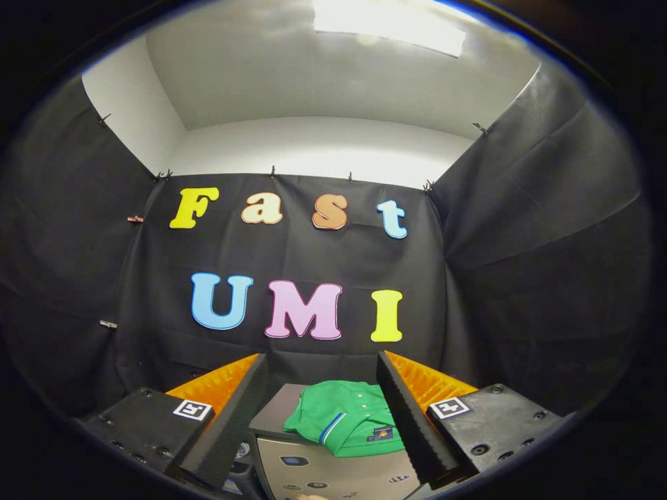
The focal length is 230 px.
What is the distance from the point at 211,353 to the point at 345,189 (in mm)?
1284

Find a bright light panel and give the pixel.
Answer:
(388,24)

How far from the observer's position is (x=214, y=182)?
4.187ft

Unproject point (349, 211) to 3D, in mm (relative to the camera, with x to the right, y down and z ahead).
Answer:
(95, -256, 1299)

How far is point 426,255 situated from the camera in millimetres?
1199

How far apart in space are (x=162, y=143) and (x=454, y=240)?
2491 millimetres

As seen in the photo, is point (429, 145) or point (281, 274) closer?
point (281, 274)

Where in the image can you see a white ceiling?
(305, 76)

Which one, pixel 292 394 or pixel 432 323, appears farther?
pixel 432 323

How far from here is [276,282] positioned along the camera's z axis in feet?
3.464

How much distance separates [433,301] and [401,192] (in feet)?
2.667

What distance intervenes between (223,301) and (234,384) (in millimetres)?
1024

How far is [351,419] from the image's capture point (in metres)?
0.293

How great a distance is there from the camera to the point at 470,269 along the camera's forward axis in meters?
0.959

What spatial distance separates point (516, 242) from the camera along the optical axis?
0.681m

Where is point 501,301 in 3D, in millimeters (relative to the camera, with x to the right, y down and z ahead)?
(689, 228, 722)

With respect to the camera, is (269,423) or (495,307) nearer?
(269,423)

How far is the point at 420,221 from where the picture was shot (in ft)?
4.276

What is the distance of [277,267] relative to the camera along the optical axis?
3.588 feet
